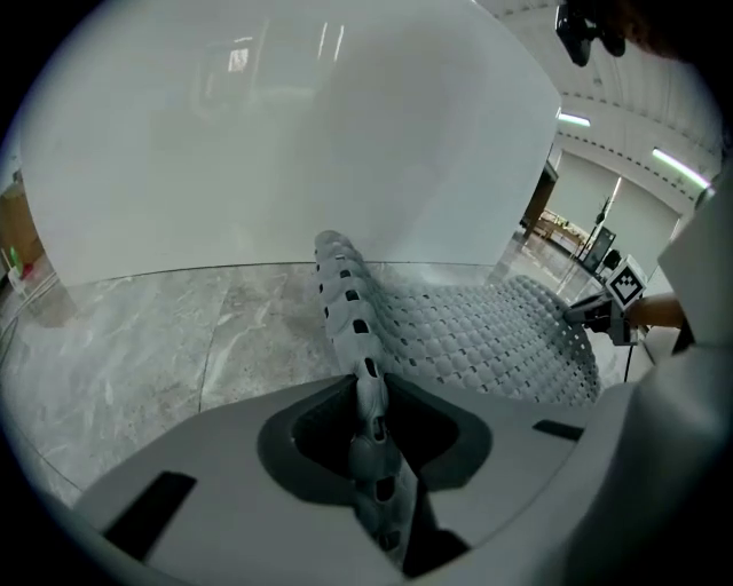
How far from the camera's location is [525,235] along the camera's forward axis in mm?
1354
